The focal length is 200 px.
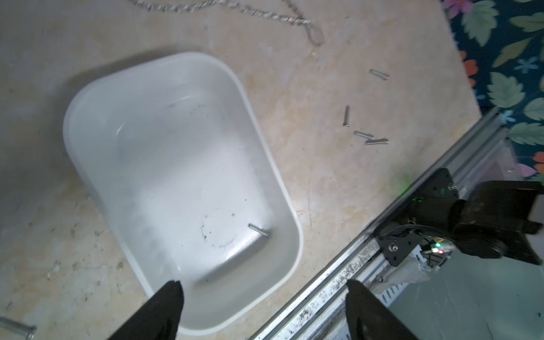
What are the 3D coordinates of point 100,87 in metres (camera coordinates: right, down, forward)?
(-0.149, -0.067, 0.176)

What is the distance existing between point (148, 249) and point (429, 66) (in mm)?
546

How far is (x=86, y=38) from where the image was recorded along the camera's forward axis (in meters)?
0.226

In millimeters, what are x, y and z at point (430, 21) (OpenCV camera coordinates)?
(309, -271, 407)

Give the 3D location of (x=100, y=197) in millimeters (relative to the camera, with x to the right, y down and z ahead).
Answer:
(-149, 22, 174)

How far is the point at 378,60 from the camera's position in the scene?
1.183 feet

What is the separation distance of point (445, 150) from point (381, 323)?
46.8 cm

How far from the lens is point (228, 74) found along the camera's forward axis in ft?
0.703

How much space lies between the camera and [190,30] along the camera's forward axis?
262 millimetres

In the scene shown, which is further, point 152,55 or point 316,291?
point 316,291

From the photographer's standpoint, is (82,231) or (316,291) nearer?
(82,231)

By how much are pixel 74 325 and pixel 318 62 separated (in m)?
0.438

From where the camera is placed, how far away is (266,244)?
0.277 m

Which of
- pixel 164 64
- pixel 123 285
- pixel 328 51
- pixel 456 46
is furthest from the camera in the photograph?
pixel 456 46

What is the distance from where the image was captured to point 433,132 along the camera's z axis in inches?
15.73

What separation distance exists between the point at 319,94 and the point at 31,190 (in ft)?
1.202

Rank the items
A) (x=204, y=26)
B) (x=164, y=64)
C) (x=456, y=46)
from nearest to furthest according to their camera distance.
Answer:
(x=164, y=64), (x=204, y=26), (x=456, y=46)

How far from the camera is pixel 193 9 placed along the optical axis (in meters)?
0.264

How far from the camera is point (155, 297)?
0.254 ft

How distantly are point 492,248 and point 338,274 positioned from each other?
181 millimetres

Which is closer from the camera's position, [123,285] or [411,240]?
[123,285]

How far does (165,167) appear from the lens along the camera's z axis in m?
0.246

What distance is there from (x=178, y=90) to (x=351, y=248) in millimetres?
331
